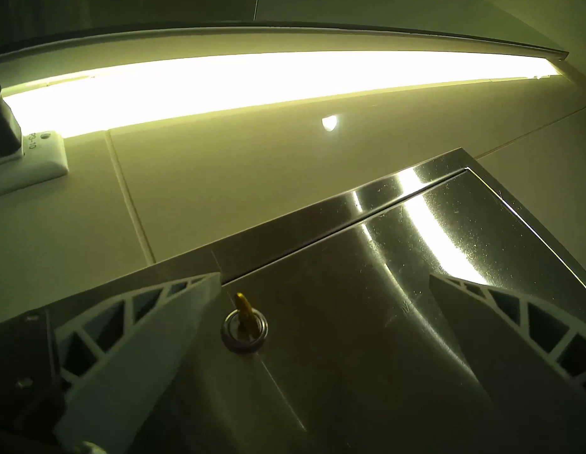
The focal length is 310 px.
Give an estimate of the distance between the point at (474, 410) and the towel dispenser seen at (366, 321). Give it in cm. Just the number.
Answer:
7.6
Tell me the distance from the camera to the towel dispenser seen at (366, 321). Give it in cm. Just the number.
Answer:
16.9
Please tell me whether the point at (449, 98) or the point at (474, 410) is farther from the camera.
Answer:
point at (449, 98)
